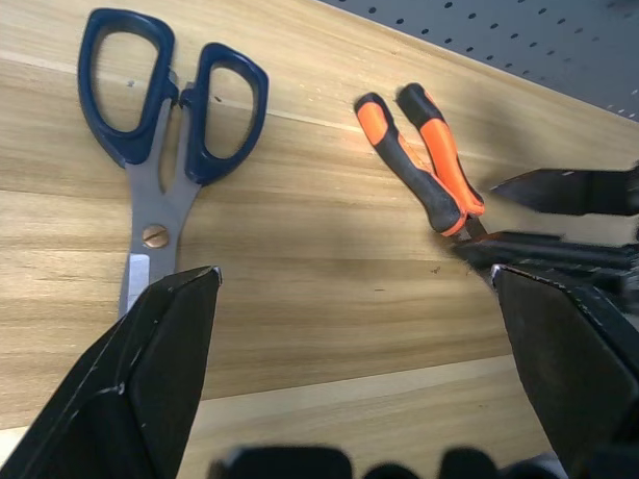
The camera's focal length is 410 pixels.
Is the surface at [566, 106] nearer to the point the photo was taken from than the surface at [449, 86]? True or false?
False.

Depth of the surface at [604, 425] from the viewer? A rough figure will do.
65mm.

Can you tell me whether the surface at [168, 211] or the surface at [159, 284] is closer to the camera?
The surface at [159, 284].

distance from camera to the surface at [164, 218]? A rough figure will do.
173mm.

How far does the surface at [104, 263] lie from the point of view of this shot? A rough figure will do.
161mm.

